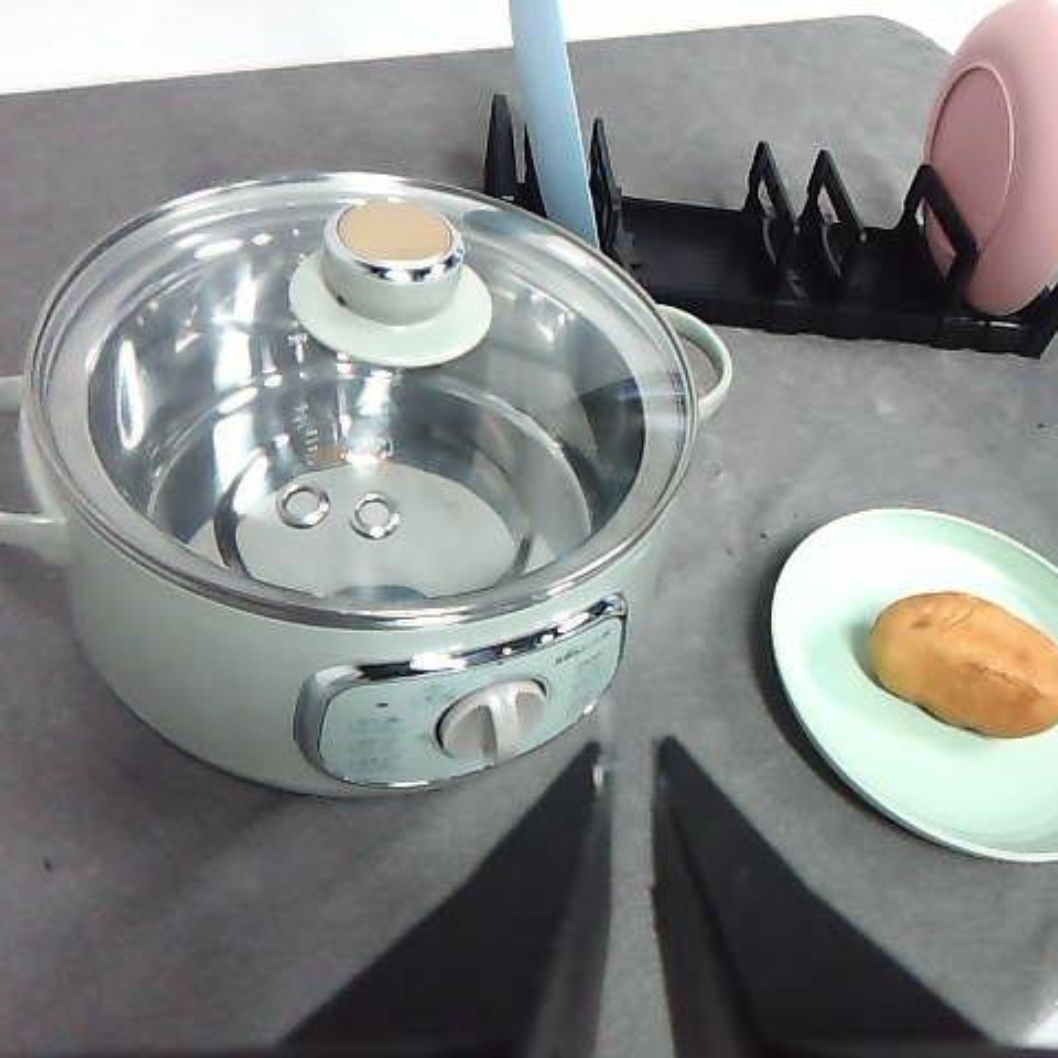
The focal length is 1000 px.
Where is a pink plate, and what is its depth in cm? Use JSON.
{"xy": [1015, 144], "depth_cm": 61.3}
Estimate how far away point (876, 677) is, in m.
0.517
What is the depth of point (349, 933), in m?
0.381
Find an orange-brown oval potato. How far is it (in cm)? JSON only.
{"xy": [970, 664], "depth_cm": 47.5}
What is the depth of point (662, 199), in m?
0.781
